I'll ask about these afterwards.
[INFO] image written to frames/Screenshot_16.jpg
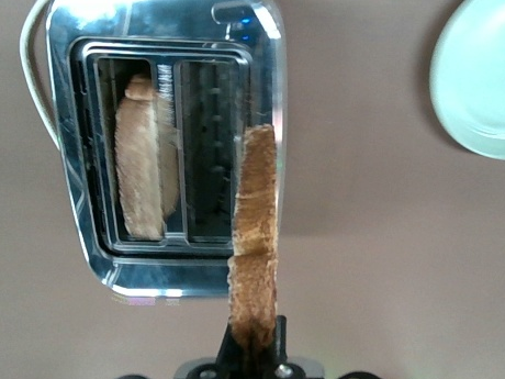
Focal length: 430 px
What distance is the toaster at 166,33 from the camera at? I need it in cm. 26.2
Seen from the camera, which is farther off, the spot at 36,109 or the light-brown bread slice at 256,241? spot at 36,109
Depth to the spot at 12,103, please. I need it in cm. 47.5
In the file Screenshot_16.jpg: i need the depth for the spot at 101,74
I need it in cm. 27.7
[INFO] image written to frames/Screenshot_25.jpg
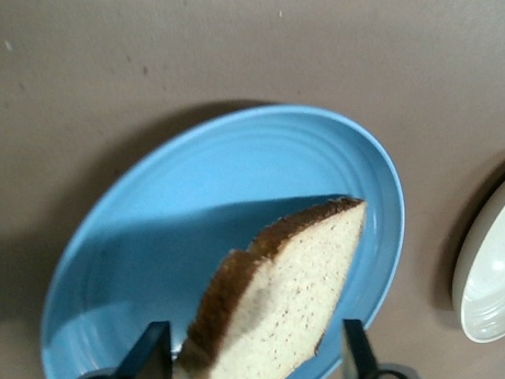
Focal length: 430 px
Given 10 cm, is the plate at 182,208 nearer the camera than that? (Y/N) N.
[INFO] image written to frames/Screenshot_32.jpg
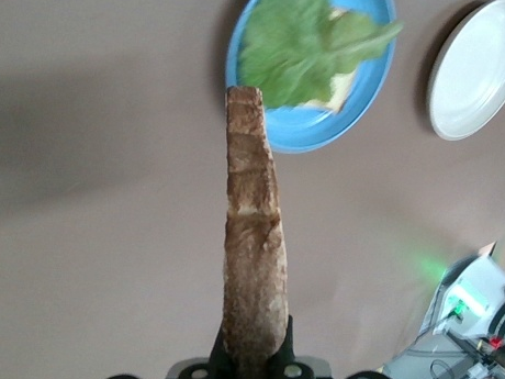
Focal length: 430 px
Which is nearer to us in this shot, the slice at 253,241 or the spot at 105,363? slice at 253,241
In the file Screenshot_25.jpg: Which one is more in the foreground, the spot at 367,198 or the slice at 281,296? slice at 281,296
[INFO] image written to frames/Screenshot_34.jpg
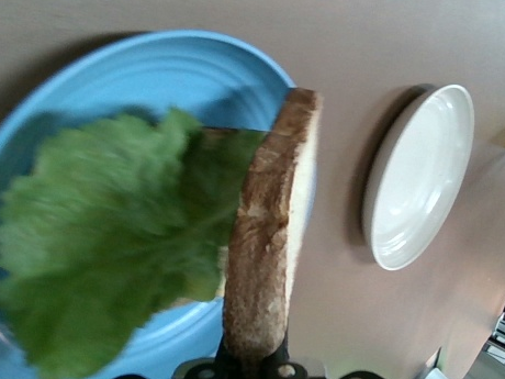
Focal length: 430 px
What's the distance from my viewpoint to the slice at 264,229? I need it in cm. 13.1
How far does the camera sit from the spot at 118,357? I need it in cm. 18.4
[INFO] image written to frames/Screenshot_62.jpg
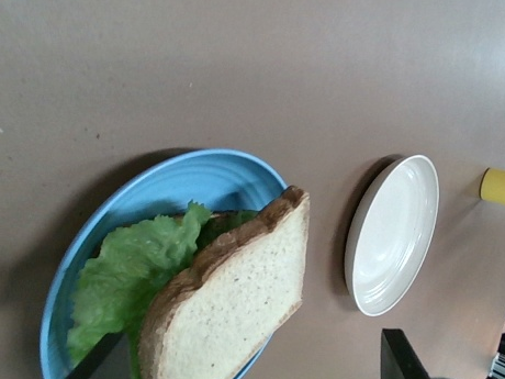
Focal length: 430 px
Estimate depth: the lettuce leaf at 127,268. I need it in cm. 23.9
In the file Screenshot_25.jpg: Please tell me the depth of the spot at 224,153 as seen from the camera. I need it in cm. 19.9
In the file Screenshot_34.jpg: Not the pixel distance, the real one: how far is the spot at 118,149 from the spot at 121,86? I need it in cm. 3.5
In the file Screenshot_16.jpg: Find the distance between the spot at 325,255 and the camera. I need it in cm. 54.8
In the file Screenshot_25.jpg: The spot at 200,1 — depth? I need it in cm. 17.6
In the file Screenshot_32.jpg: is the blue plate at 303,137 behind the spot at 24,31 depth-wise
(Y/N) Y.
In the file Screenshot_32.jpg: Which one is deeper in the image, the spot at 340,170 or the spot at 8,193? spot at 340,170
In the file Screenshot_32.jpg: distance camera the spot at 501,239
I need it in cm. 100.2
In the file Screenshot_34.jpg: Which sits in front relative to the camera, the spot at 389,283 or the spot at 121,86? spot at 121,86
